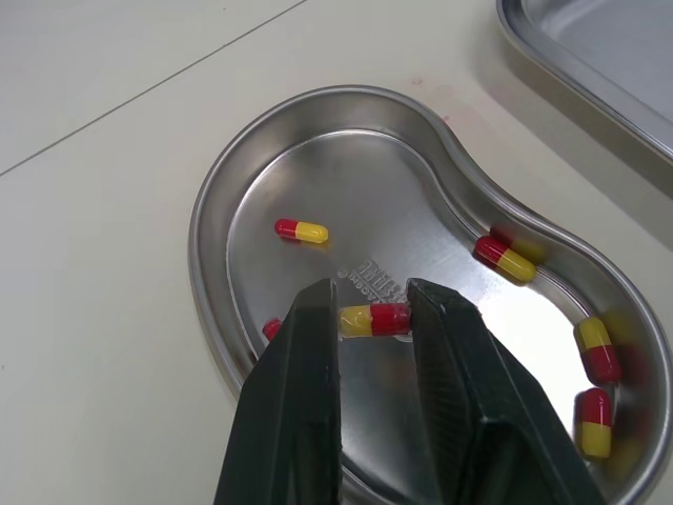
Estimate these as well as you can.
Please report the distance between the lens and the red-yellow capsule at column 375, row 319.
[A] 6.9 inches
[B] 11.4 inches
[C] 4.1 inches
[C] 4.1 inches
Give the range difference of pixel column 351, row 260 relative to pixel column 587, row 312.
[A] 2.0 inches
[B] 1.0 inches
[B] 1.0 inches
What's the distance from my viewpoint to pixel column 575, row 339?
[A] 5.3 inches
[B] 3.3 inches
[A] 5.3 inches
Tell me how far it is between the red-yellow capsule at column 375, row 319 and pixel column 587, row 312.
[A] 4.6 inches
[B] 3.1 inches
[B] 3.1 inches
